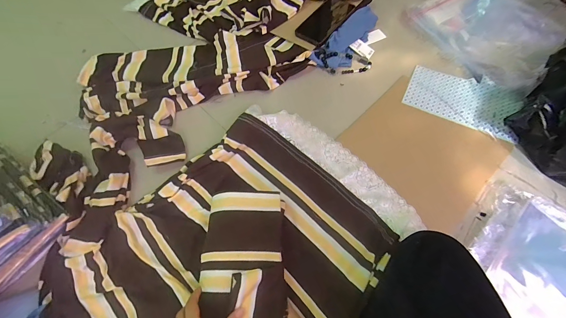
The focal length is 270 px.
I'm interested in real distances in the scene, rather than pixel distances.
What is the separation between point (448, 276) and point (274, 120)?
0.387m

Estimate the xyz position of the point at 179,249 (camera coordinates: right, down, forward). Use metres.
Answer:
(-0.178, 0.155, 0.470)

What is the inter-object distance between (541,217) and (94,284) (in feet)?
2.488

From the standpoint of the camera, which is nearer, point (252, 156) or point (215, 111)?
point (252, 156)

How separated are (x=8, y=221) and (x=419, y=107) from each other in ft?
2.366

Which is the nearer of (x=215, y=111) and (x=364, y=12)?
(x=215, y=111)

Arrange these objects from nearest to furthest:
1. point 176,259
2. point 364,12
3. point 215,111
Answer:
point 176,259 < point 215,111 < point 364,12

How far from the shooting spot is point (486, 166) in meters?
0.511

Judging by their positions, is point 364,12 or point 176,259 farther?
point 364,12

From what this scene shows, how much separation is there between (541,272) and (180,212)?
618 mm

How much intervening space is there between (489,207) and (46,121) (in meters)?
0.956

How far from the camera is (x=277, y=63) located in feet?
2.024

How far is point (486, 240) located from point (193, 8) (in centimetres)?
80.9

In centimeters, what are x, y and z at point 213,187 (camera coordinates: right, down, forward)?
(-13.2, 5.4, 51.5)

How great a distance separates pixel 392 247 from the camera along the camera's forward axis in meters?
0.440

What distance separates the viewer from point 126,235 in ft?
1.532

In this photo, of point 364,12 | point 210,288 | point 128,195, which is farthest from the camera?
point 364,12

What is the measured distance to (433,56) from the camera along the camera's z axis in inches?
24.92

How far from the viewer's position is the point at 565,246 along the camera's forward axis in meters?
0.456

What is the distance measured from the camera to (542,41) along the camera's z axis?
2.021ft

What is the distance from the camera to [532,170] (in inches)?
20.62

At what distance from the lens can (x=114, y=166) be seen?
518mm

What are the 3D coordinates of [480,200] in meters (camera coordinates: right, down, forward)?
(0.356, 0.075, 0.494)
